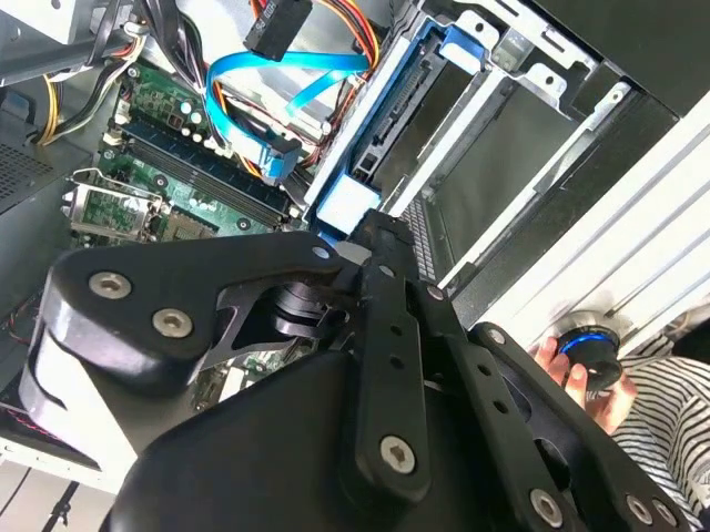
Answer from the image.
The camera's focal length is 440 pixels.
> How far into the scene is the spot at pixel 59,390, counting from the camera, in centimeters? Format: JSON
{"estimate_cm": 7.0}
> Camera distance of the spot at pixel 685,392, in centimeters? Format: JSON
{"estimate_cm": 65.4}
> Which is farther away in this picture, the spot at pixel 659,58 or the spot at pixel 571,453? Format: JSON
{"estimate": "spot at pixel 659,58"}
> Let me know the depth of the spot at pixel 416,28. Answer in centimeters. Format: JSON
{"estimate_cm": 17.9}
> Need depth of the spot at pixel 437,258 from the camera. Answer in centimeters. Format: JSON
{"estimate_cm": 28.5}
